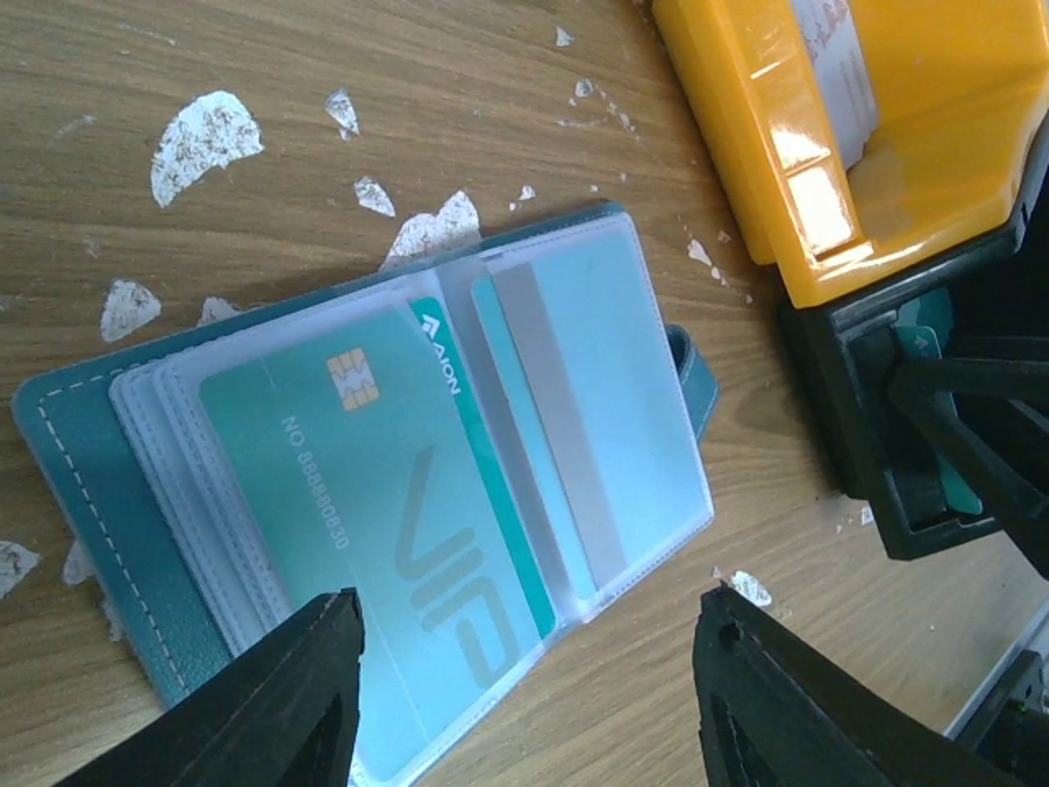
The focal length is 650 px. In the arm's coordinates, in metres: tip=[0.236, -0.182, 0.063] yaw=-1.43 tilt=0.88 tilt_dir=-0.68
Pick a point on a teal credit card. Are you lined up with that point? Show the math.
Teal credit card: at (354, 438)
Where the gripper would land if lowered vertically: (383, 591)
Gap right in the image ≈ -0.007 m
Gap up in the image ≈ 0.030 m
Image right, in the arm's axes = (cos(yaw), sin(yaw)) = (cos(-1.43), sin(-1.43)) = (0.140, -0.990)
Image up, in the arm's axes = (-sin(yaw), cos(yaw)) = (0.990, 0.140)
Move = gap right × image right + gap up × image up = -0.007 × (0.140, -0.990) + 0.030 × (0.990, 0.140) = (0.029, 0.011) m
Target = tip + move = (0.236, -0.182) + (0.029, 0.011) = (0.265, -0.171) m
Distance to move = √(0.029² + 0.011²) = 0.031 m
Lined up (within 0.02 m)? 0.031 ≥ 0.02, so no
